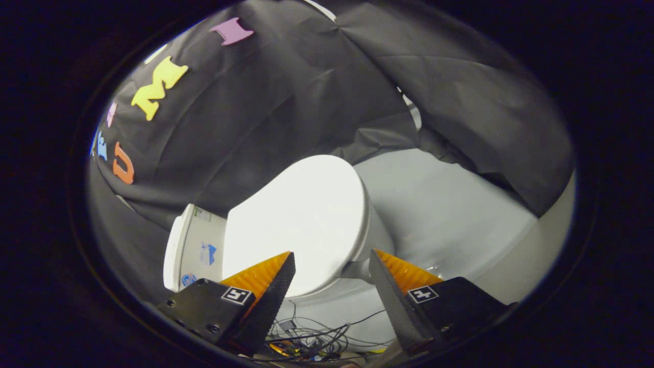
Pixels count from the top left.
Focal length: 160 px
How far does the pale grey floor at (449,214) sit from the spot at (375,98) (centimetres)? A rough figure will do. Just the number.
70

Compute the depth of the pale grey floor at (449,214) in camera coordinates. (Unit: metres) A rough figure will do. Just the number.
0.47

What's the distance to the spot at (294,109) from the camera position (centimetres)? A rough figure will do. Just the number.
80

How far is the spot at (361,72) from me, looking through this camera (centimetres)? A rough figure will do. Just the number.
58

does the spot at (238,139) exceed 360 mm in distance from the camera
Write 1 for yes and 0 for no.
1

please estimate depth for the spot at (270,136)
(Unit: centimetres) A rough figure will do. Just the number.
86

